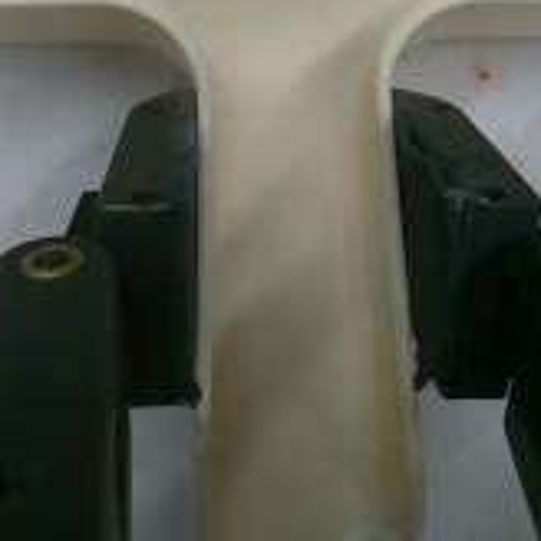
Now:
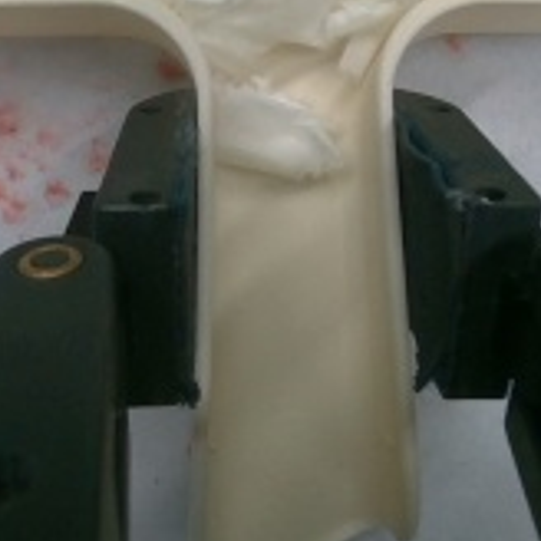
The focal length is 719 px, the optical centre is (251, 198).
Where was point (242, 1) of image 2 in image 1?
moved
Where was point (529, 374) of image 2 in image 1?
on the gripper
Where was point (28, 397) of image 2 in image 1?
on the gripper
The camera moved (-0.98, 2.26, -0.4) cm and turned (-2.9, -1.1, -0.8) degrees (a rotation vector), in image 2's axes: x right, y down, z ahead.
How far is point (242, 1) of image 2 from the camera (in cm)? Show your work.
Match in image 1: it moved, so can't triangulate
Depth ≈ 10.1 cm
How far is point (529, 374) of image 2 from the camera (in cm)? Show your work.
Match in image 1: it moves with the camera, so can't triangulate
Depth ≈ 7.3 cm
